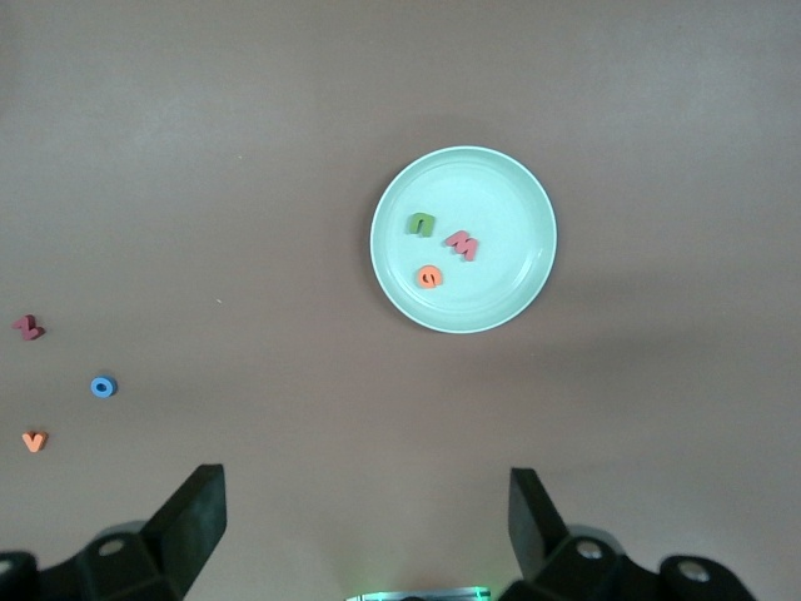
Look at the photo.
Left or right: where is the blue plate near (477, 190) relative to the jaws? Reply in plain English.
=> From the hand's current position, the blue plate is to the right.
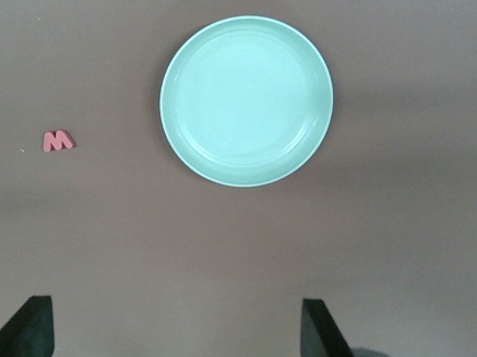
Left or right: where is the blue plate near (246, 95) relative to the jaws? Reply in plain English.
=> From the hand's current position, the blue plate is to the right.
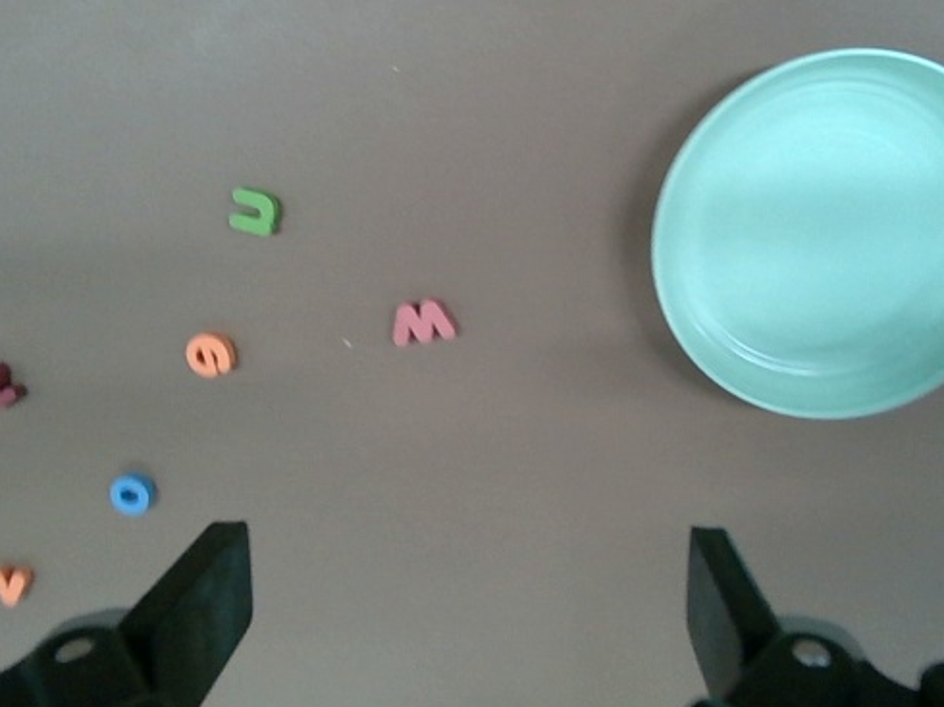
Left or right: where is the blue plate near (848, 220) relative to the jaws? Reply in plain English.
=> From the hand's current position, the blue plate is to the right.
